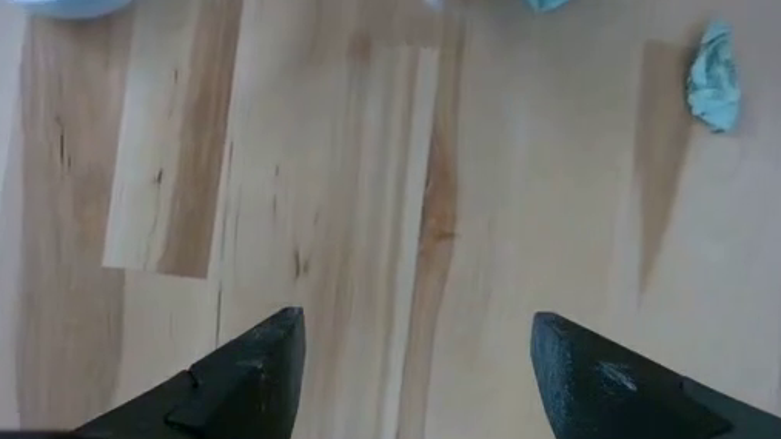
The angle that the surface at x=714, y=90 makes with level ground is 13°.
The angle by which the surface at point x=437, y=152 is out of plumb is 90°.
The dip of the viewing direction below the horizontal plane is 83°.
